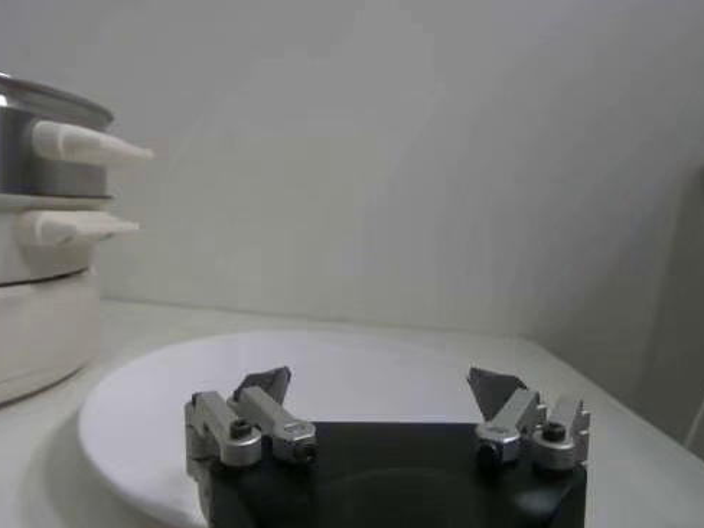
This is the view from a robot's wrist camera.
1. What's the z-distance of the empty white plate seen at (x=354, y=359) from the camera? Use a full sentence.
Looking through the camera, the empty white plate seen at (x=354, y=359) is about 453 mm away.
2. what is distance of pixel (x=515, y=195) to the camera
Use a full sentence.
Pixel (x=515, y=195) is at a depth of 643 mm.
3. the depth at pixel (x=486, y=232)? Use a full sentence.
The estimated depth of pixel (x=486, y=232) from the camera is 652 mm.
4. Is pixel (x=266, y=178) out past 300 mm from the camera? Return a boolean.
True
5. which is nearer, pixel (x=2, y=243) or pixel (x=169, y=204)
Use a full sentence.
Checking pixel (x=2, y=243) against pixel (x=169, y=204), the one with less depth is pixel (x=2, y=243).
6. What's the depth of pixel (x=120, y=35) in this frame? Use a full sentence.
From where the picture was taken, pixel (x=120, y=35) is about 617 mm away.
